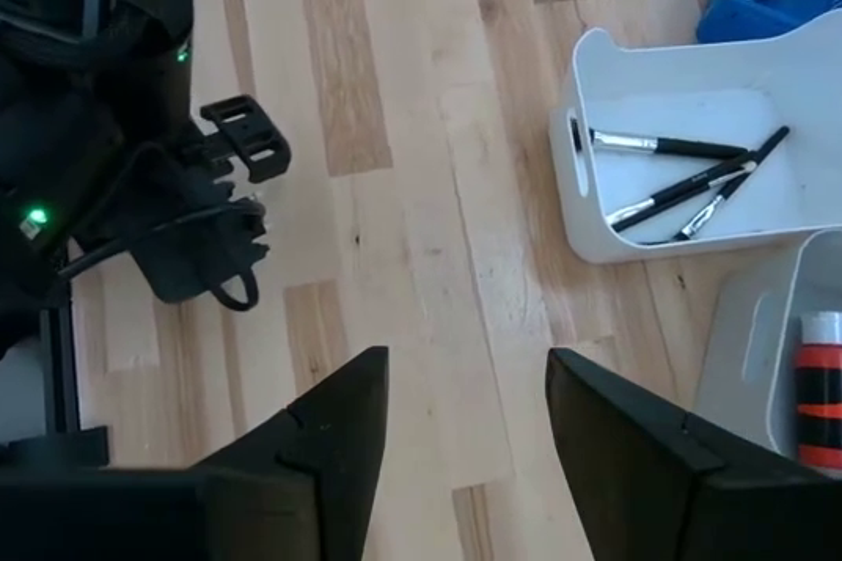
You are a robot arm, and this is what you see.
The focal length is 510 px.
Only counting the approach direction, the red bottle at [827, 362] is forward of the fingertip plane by 7.6in.
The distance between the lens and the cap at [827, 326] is 13.1in.
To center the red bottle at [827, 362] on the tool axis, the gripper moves 9.9in to the right and 4.3in down.
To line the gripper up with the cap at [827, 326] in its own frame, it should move 10.1in to the right and 3.5in down.
